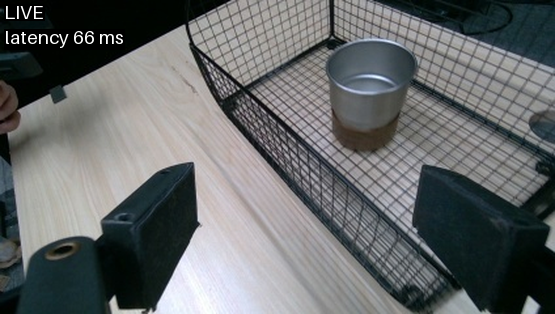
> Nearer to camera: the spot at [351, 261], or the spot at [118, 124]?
spot at [351, 261]
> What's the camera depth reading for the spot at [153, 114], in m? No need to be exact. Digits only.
0.40
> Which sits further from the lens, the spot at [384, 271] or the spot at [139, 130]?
spot at [139, 130]
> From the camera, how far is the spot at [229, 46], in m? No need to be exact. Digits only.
0.46
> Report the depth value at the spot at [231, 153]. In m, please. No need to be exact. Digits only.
0.34
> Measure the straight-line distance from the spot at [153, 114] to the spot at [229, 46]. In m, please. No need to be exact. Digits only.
0.16
